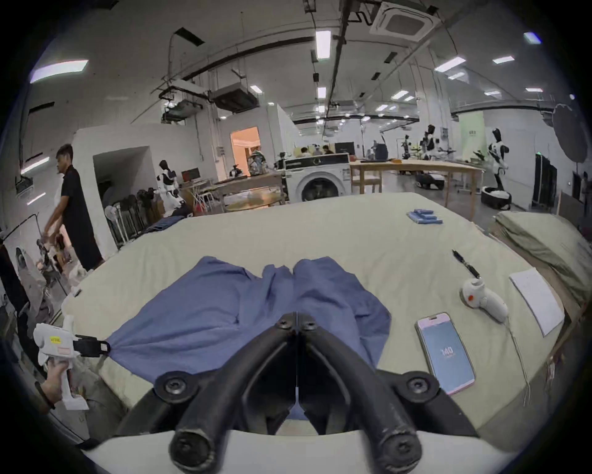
Input: What's the camera's distance to the point at <291, 143>? Use m.
Output: Roughly 7.27 metres
Input: Does the point at <170, 324> fall at a range of less than 0.2 metres from the camera?
Output: No
Input: Tell me the distance between the camera and the point at <433, 322>. Use m.
Output: Roughly 0.23 metres
Input: Say which is more distant from the camera: the point at <325, 123> or the point at <402, 176>.
Output: The point at <325, 123>
Input: Tell me the distance from the viewpoint to the point at <258, 128>. Use m.
Output: Roughly 5.60 metres
Input: Estimate, in the real 3D scene, the distance from the point at <325, 123> to the point at <433, 322>. Use m.
Output: Roughly 9.31 metres
Input: depth from camera for the point at <241, 120>
Use m.
Output: Roughly 5.47 metres
Input: distance the point at <170, 324> and the point at <291, 143>
Use m.
Output: Roughly 8.26 metres
